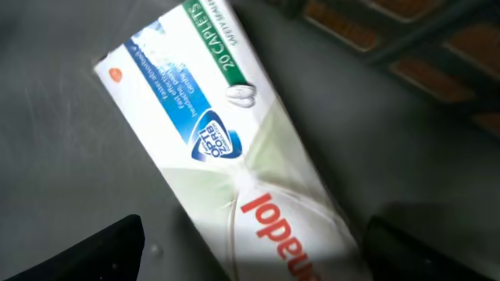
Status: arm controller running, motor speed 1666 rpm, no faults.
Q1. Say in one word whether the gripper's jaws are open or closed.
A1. Open

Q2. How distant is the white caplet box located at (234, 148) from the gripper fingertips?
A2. around 34 mm

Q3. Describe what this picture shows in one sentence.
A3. A white box of Panadol caplets with blue, green and red printing lies on a dark grey surface, with dark gripper tips at the bottom edge and a blurry dark grid with brown gaps at the top right.

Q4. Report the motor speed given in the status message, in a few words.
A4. 1666 rpm

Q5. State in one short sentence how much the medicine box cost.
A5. I can't tell the box's price from the photo.

